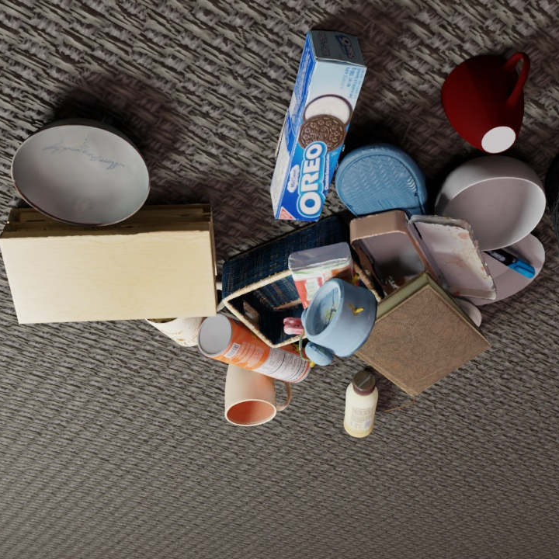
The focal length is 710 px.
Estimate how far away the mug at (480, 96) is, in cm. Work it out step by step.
Edges: (486, 54), (487, 152)
Actual span ≈ 10.4 cm
Apparent span = √((487 − 486)² + (152 − 54)²) = 98 px
Distance = focal length × actual span / apparent span = 710 × 10.4 / 98 = 75.3 cm
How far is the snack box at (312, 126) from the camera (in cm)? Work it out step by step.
Edges: (341, 32), (292, 219)
Actual span ≈ 21.6 cm
Apparent span = √((341 − 292)² + (219 − 32)²) = 193 px
Distance = focal length × actual span / apparent span = 710 × 21.6 / 193 = 79.5 cm
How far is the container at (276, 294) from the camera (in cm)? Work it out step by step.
Edges: (343, 212), (270, 346)
Actual span ≈ 21.0 cm
Apparent span = √((343 − 270)² + (346 − 212)²) = 153 px
Distance = focal length × actual span / apparent span = 710 × 21.0 / 153 = 97.5 cm
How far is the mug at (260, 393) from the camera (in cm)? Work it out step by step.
Edges: (224, 395), (291, 395)
Actual span ≈ 10.9 cm
Apparent span = 291 − 224 = 67 px
Distance = focal length × actual span / apparent span = 710 × 10.9 / 67 = 115.5 cm
